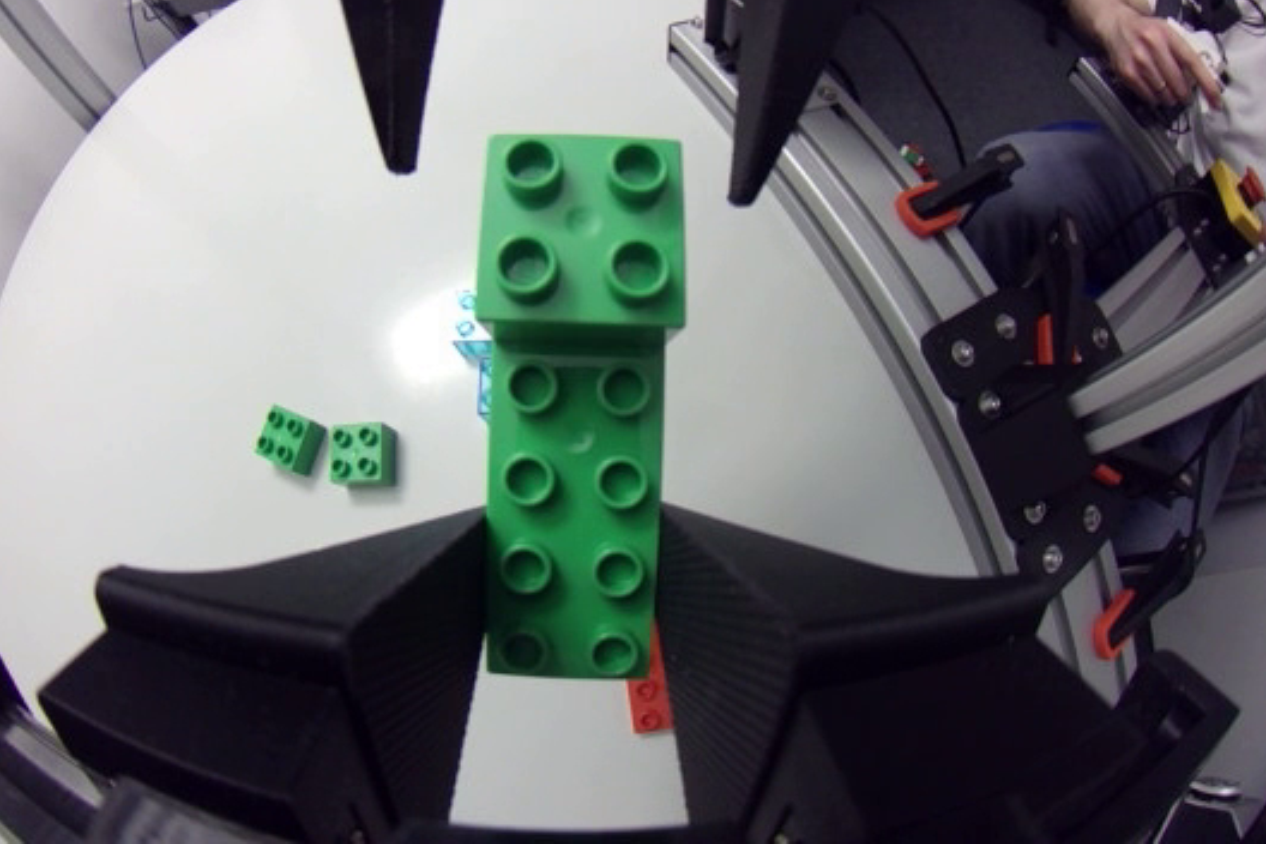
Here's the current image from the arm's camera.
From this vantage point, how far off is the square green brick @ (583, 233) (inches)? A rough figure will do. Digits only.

3

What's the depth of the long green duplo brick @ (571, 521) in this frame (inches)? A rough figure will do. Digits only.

4

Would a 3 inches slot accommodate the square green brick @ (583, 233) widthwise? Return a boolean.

True

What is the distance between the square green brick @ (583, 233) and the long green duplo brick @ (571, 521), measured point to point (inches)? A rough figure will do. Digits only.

2

